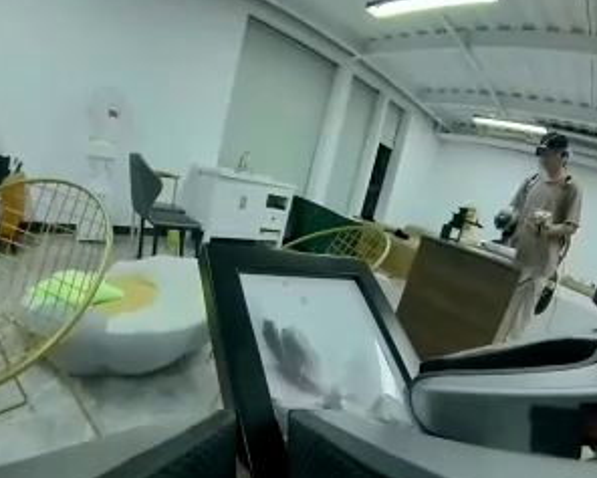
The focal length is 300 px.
What's the depth to point <166, 49> in feet? Digits only.
7.8
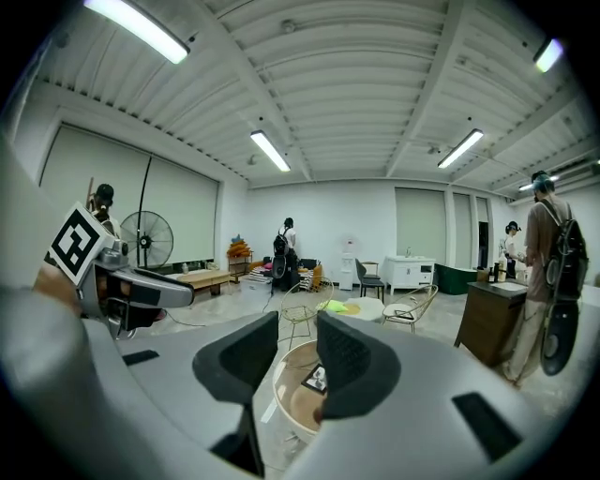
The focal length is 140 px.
What's the depth to point <357, 296> in feet? Digits only.
8.5
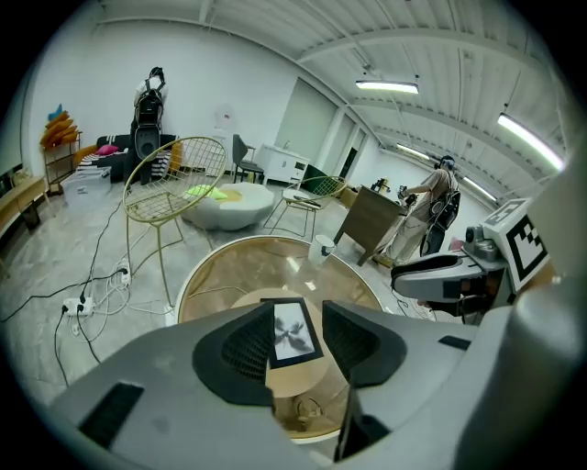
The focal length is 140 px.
What's the depth to point <364, 209> in feet? Digits only.
4.3
